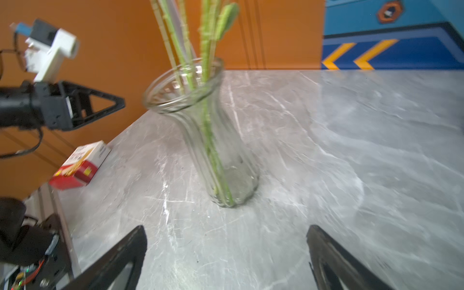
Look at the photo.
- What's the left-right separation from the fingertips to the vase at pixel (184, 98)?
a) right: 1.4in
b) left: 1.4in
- b) left: 1.4in
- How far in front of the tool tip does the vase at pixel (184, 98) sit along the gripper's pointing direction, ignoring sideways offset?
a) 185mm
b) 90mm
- b) 90mm
